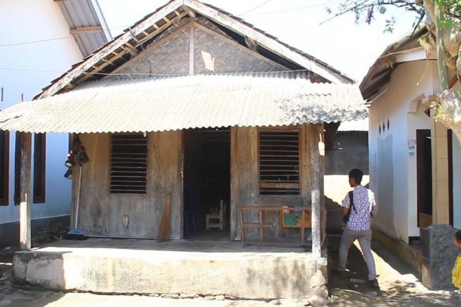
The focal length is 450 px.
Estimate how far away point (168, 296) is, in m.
7.125
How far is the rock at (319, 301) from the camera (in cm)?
659.8
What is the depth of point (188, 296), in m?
7.074
